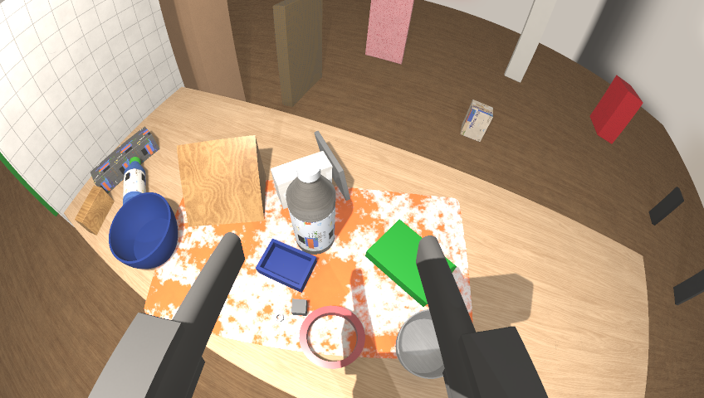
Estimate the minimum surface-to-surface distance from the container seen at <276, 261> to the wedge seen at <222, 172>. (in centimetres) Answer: 5
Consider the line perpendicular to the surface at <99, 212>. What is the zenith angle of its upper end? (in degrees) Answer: 90
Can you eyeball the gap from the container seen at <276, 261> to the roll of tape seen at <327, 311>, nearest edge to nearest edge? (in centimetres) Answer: 4
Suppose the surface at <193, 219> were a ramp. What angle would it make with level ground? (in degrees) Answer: 47
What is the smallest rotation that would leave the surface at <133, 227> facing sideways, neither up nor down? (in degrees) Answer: 23
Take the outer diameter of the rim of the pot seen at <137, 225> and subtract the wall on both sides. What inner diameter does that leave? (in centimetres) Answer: 14
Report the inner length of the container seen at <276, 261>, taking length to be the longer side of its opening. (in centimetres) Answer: 7
